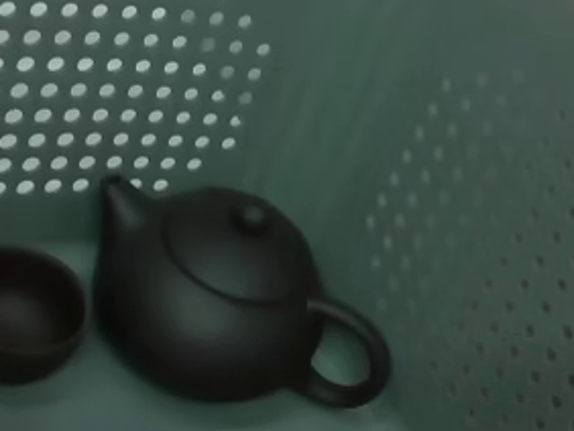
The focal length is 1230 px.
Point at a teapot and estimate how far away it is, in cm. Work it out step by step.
Pixel: (206, 295)
Opposite edges: (94, 283), (341, 304)
Apparent span = √((341 − 94)² + (304 − 283)²) = 248 px
True span ≈ 8.3 cm
Depth = focal length × true span / apparent span = 1230 × 8.3 / 248 = 41.2 cm
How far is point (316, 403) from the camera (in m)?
0.422
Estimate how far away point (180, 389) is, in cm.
39.5
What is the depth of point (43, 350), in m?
0.383
